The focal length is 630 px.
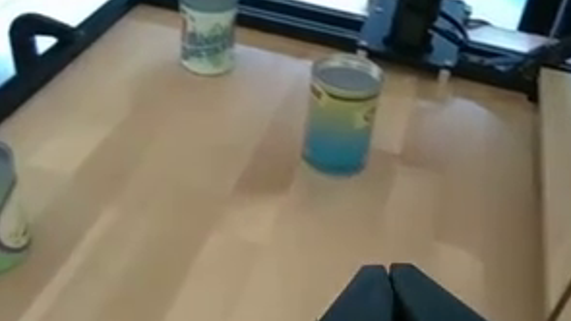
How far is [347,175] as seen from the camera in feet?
2.02

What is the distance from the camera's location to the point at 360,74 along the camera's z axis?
0.58 meters

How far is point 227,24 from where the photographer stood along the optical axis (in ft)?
2.30

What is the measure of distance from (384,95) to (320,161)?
177 millimetres

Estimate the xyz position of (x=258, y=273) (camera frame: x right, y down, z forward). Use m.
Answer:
(-0.021, 0.093, 0.510)

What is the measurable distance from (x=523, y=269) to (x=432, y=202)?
0.11 m

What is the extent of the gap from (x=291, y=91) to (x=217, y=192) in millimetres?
197

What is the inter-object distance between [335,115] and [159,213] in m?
0.18

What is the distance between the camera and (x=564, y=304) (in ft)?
1.38

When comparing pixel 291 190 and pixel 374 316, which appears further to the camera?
pixel 291 190

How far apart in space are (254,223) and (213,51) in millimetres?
245

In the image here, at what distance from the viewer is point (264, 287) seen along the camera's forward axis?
0.50 m

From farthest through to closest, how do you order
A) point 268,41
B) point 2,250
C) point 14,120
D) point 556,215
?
1. point 268,41
2. point 14,120
3. point 556,215
4. point 2,250

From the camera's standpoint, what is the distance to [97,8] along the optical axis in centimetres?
79.6

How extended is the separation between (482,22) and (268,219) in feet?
1.70

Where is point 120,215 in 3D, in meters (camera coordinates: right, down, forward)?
(-0.141, 0.048, 0.547)

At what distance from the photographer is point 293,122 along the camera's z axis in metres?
0.68

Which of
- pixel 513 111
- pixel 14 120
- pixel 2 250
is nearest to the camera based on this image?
pixel 2 250

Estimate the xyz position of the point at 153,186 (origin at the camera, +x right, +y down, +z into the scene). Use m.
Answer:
(-0.119, 0.024, 0.580)

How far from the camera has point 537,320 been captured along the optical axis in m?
0.49

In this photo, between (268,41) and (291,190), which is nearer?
(291,190)

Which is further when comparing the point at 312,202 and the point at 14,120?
the point at 14,120

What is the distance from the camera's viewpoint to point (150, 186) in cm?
57.9
